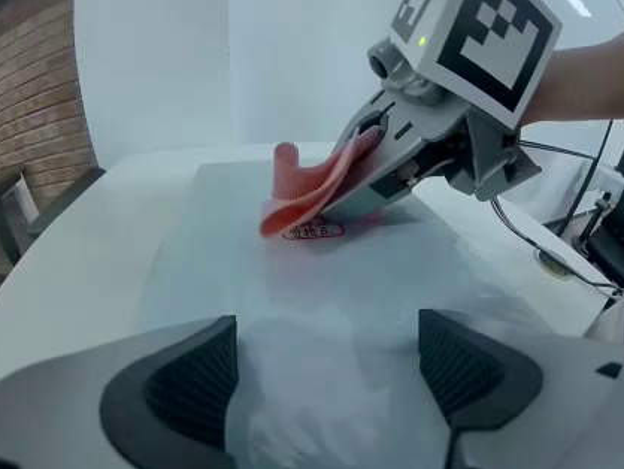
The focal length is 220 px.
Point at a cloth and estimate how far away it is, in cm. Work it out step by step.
Location: (303, 191)
Opposite edges: (282, 143), (334, 195)
Apparent size = sqrt((334 - 282)**2 + (195 - 143)**2) = 74 px
Real size ~ 4.9 cm
Distance = focal length * real size / apparent size = 220 * 4.9 / 74 = 14.6 cm
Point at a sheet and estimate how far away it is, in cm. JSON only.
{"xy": [312, 326], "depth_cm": 12.1}
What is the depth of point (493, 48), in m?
0.070
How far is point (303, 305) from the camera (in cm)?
13.0
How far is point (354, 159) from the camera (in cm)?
14.7
